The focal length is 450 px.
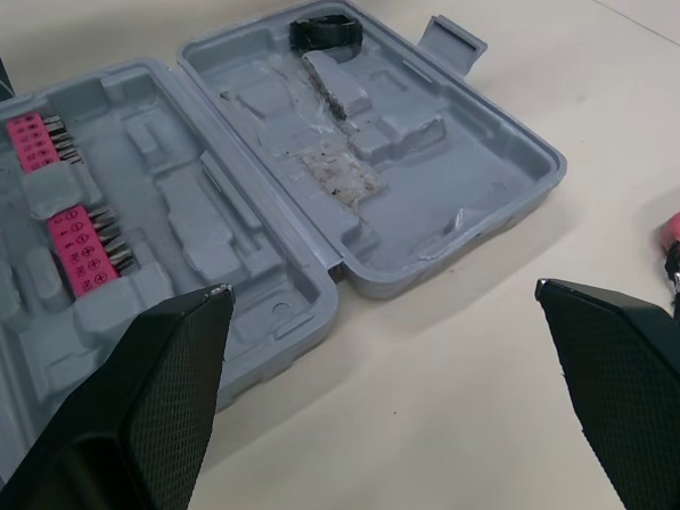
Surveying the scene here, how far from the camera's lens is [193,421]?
7.6cm

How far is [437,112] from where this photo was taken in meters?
0.247

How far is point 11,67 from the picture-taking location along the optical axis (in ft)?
0.938

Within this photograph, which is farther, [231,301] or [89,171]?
[89,171]

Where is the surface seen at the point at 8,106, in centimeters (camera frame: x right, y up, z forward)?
(-17.1, 7.7, 23.1)

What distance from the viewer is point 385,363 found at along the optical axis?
0.173 metres

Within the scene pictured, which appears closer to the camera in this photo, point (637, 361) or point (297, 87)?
point (637, 361)

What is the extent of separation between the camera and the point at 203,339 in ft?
0.274

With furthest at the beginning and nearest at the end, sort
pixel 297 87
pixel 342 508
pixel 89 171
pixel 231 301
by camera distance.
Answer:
pixel 297 87 > pixel 89 171 > pixel 342 508 > pixel 231 301

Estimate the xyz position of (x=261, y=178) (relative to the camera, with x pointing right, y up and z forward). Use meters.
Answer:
(-0.036, 0.036, 0.210)

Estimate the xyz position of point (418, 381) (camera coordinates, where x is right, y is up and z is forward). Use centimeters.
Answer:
(3.0, -4.8, 16.8)

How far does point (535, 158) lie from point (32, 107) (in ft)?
0.849

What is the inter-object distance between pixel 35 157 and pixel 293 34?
163 mm

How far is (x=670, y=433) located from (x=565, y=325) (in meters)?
0.030

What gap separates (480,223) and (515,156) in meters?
0.063

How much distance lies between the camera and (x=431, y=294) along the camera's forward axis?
191mm

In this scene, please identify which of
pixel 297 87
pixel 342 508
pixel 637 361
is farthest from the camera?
pixel 297 87

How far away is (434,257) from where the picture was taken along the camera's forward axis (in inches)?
6.92

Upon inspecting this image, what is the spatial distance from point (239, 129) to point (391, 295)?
0.116 metres

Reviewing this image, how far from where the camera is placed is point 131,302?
0.566 ft

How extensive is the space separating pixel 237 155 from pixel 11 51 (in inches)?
8.07

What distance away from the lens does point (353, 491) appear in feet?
0.483

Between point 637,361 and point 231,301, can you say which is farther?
point 231,301
